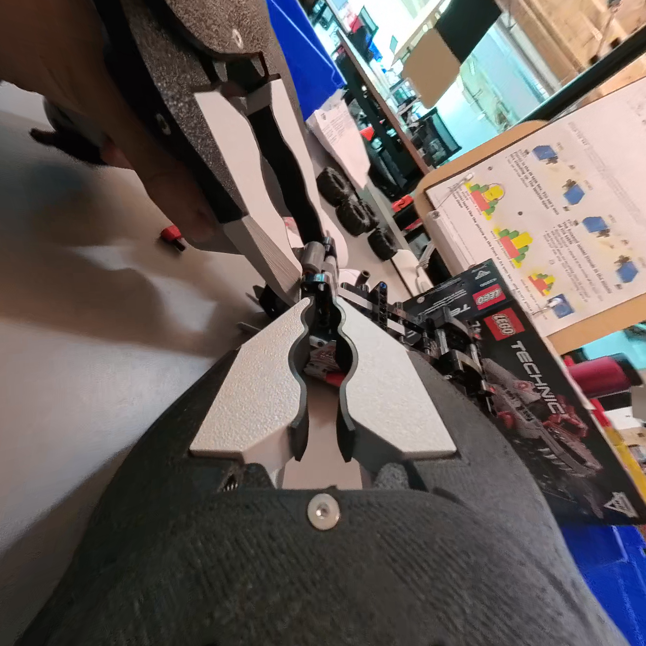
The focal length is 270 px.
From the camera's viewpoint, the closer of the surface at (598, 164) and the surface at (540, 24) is the surface at (598, 164).
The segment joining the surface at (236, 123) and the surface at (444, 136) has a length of 257.3 centimetres.
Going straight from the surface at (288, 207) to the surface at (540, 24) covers 761.7 centimetres.
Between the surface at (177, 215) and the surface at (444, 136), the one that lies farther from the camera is the surface at (444, 136).
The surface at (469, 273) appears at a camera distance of 36.8 centimetres.
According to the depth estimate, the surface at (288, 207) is 16.3 centimetres from the camera.
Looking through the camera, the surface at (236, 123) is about 10.7 centimetres away.
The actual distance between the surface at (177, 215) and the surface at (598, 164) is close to 57.7 centimetres.
